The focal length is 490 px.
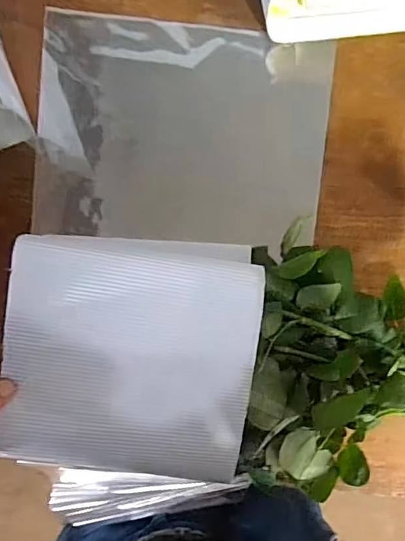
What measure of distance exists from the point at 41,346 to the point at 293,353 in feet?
0.740

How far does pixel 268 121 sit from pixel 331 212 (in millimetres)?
215

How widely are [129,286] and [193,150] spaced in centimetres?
35.9

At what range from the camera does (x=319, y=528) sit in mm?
506

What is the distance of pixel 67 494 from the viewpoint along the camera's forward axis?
68.8 cm

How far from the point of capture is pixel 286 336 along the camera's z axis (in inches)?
18.13

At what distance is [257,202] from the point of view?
2.523ft

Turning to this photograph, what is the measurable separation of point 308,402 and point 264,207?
1.285ft

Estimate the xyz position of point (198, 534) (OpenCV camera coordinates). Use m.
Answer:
(-0.003, 0.261, 0.454)

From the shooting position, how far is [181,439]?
0.433 meters

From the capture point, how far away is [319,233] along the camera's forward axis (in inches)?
21.81

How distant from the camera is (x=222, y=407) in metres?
0.443

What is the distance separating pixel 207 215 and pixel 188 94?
17.4cm

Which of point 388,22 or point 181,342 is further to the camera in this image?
point 388,22

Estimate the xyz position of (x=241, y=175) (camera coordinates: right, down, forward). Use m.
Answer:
(0.063, -0.137, 0.754)

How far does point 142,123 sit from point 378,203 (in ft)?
1.118

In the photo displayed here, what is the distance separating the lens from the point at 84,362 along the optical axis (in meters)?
0.423

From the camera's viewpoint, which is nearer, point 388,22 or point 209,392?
point 209,392

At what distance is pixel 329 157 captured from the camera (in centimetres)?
55.5

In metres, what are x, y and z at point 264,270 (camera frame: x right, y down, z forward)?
(0.059, 0.002, 0.452)

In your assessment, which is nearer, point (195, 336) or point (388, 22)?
point (195, 336)
